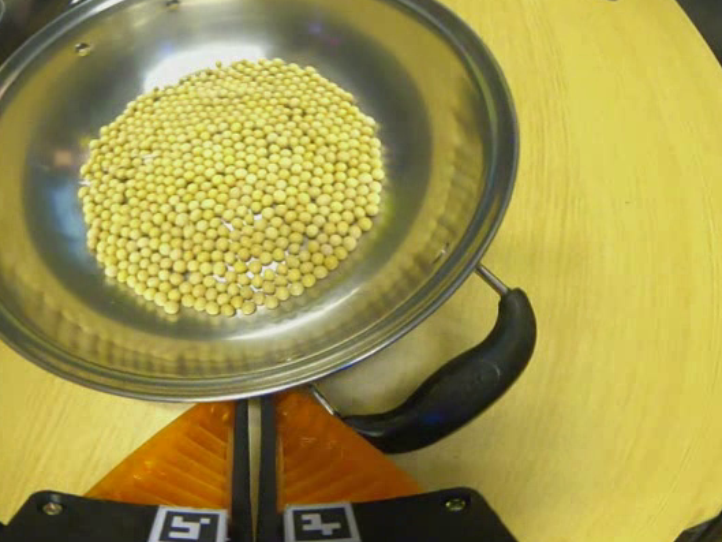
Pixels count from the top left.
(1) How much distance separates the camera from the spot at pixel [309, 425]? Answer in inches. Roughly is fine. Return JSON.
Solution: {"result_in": 5}
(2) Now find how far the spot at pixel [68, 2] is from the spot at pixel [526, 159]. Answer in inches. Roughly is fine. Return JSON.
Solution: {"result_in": 16}
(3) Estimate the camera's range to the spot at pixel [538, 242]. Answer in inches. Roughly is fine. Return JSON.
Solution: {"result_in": 9}
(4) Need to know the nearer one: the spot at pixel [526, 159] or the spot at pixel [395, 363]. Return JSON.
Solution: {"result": "spot at pixel [395, 363]"}
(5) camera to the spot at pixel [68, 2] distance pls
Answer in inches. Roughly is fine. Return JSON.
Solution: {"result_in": 10}
